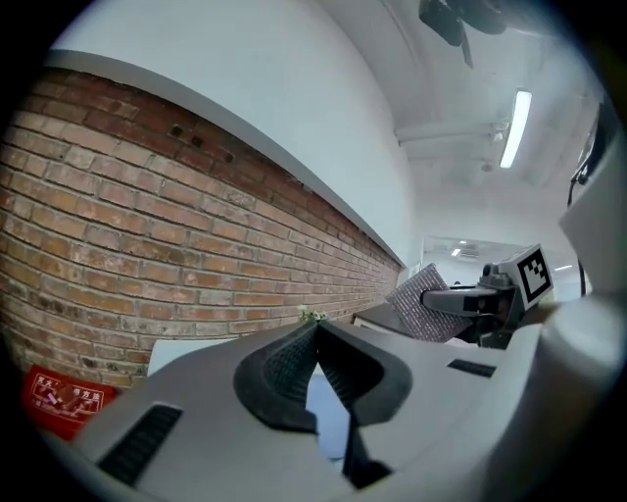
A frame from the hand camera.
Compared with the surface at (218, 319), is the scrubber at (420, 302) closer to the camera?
yes

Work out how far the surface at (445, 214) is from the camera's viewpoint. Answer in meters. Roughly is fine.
2.27 meters

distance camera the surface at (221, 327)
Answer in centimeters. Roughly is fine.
44 centimeters

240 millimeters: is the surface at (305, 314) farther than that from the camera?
yes

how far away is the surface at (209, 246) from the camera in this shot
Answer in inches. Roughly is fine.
16 inches

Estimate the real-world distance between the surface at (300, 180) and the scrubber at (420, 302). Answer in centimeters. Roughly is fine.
58 centimeters

